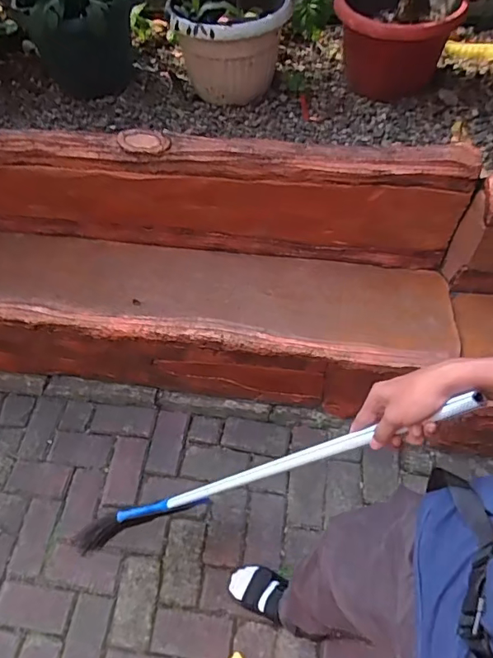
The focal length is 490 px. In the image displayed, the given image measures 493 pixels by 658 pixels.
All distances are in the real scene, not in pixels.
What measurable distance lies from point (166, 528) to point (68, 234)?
100.5 cm

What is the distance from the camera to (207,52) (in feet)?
4.874

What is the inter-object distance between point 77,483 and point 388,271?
117.6 centimetres

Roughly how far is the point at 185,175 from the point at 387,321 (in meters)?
0.725

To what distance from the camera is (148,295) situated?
5.019 ft

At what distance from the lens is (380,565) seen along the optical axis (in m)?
0.586

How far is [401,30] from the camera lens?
1.378m

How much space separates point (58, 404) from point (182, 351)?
0.530 metres

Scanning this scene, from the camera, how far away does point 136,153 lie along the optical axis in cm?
136.9

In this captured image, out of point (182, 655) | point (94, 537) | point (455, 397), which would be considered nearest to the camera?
point (455, 397)

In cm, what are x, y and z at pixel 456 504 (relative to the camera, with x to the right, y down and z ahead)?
(19.9, 16.6, 48.1)

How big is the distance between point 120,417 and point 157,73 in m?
1.261

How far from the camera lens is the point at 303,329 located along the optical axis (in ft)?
4.735

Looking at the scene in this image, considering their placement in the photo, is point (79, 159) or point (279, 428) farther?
point (279, 428)

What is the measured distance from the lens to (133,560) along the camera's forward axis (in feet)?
4.610

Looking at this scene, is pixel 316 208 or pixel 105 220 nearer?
pixel 316 208

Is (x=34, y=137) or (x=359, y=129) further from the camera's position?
(x=359, y=129)

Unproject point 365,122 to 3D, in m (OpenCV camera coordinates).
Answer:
(0.387, -0.672, 1.570)

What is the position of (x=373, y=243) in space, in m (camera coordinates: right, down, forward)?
(0.385, -0.264, 1.493)

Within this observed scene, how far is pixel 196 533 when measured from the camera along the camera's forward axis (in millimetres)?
1431

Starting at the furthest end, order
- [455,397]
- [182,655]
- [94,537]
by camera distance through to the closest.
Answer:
1. [182,655]
2. [94,537]
3. [455,397]

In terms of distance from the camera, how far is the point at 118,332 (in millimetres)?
1459

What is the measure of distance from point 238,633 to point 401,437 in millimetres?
1015
